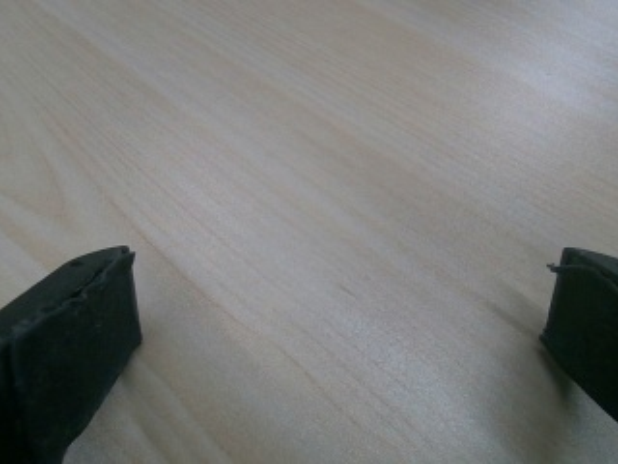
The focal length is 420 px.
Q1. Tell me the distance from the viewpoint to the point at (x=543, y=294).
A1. That's 103 millimetres.

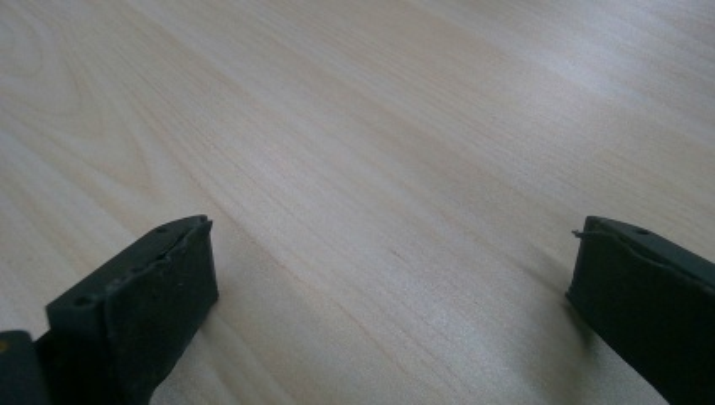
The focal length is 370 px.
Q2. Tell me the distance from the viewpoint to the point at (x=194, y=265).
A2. That's 74 millimetres.

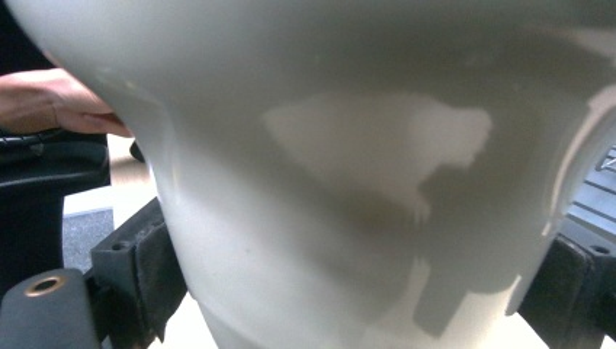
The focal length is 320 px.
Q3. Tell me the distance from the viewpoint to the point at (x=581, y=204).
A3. That's 216 millimetres.

